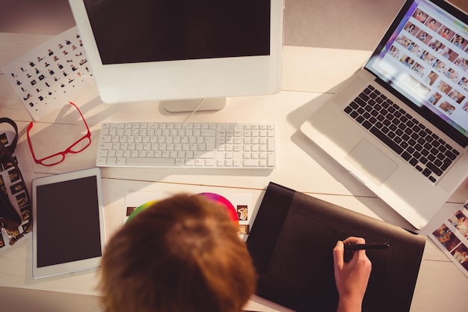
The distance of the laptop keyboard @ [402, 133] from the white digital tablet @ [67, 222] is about 0.8 m.
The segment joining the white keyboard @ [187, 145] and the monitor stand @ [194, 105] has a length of 0.1 m.
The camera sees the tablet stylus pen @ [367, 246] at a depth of 1.1 m.
